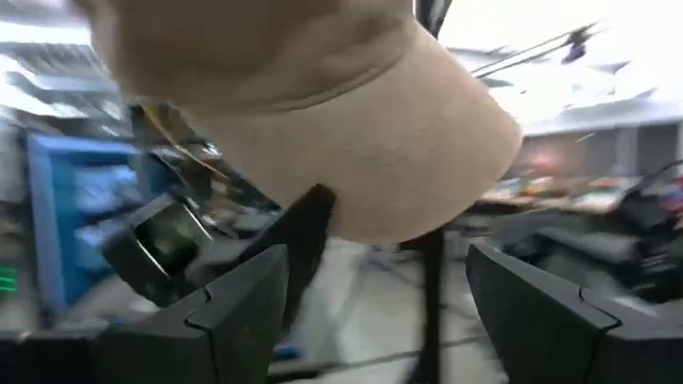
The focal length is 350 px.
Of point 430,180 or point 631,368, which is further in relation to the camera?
point 430,180

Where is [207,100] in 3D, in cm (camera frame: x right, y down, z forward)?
(-6.2, -4.3, 15.5)

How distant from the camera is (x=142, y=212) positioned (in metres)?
0.207

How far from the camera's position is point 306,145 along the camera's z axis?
0.157m

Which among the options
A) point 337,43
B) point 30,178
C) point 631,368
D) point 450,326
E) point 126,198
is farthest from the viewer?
point 450,326

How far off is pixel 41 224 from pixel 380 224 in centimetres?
89.5

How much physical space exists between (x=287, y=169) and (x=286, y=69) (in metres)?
0.044

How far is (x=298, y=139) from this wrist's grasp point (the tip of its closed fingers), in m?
0.072

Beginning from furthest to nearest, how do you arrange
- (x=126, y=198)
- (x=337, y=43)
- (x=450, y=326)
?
(x=450, y=326)
(x=126, y=198)
(x=337, y=43)

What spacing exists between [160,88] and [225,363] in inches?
5.28

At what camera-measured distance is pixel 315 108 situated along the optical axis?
0.152m

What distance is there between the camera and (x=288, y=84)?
0.149 meters

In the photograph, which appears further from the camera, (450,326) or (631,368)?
(450,326)

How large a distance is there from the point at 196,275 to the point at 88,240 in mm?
943

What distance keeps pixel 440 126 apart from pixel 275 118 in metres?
0.075

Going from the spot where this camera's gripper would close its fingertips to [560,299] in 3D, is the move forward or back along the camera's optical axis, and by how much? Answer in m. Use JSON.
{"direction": "back", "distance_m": 0.042}

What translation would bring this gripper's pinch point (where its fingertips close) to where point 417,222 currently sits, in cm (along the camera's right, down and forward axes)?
(2.5, -0.6, 5.5)

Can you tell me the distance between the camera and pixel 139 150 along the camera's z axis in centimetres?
120.7

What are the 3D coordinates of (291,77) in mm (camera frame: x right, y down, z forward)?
(-22, -51, 148)

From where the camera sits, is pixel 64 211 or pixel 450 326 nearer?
pixel 64 211

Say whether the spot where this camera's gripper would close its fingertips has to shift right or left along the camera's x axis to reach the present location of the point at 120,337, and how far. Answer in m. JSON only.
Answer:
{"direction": "left", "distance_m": 0.036}

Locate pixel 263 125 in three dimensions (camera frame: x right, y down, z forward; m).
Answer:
(-0.037, -0.032, 0.158)

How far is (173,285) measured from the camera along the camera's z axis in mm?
200

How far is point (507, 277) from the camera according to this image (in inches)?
3.28

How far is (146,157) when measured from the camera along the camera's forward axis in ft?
4.125

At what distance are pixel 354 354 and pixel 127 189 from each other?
2.043 m

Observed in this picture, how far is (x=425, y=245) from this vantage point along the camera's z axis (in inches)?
23.87
